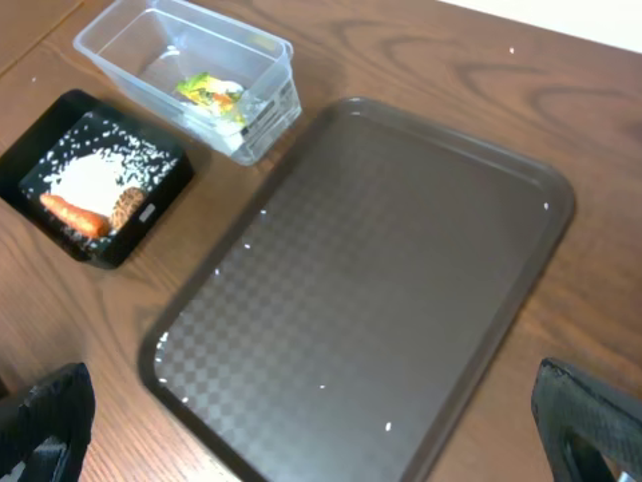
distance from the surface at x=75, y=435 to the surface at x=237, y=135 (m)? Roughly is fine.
0.43 meters or so.
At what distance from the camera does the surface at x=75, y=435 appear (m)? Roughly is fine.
Roughly 0.09 meters from the viewpoint.
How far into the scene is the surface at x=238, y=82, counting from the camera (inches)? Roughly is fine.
The camera is 24 inches from the surface at x=238, y=82.
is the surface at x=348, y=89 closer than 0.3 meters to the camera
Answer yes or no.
No
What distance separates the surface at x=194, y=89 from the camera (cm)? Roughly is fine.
Maybe 57 centimeters.
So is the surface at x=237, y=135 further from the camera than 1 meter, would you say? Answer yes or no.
No
